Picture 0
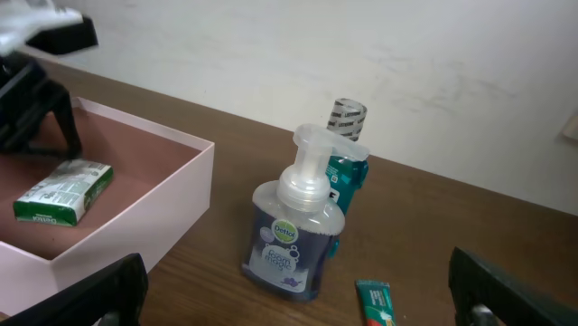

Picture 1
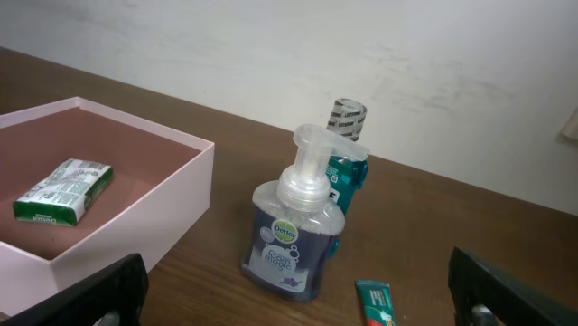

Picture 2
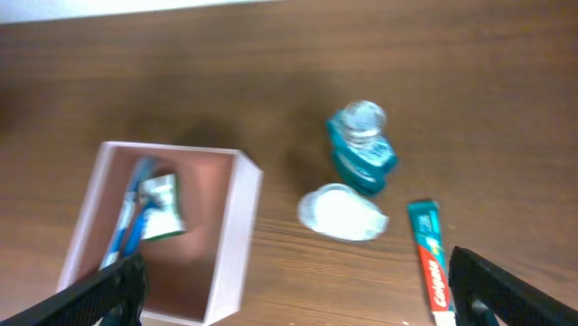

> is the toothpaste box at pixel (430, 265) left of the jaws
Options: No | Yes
No
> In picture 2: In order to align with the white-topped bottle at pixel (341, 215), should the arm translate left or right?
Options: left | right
right
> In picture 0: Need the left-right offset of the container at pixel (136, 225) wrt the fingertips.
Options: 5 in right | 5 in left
5 in left
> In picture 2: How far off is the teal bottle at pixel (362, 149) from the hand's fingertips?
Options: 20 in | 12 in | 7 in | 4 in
7 in
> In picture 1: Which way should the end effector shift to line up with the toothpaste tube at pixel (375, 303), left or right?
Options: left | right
right
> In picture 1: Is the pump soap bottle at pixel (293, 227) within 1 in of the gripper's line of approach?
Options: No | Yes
No
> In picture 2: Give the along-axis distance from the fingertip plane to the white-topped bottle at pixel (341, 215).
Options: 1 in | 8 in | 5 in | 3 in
5 in
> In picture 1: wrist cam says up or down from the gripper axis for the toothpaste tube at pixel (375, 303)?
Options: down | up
down
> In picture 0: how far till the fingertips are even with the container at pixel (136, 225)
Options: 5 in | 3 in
5 in
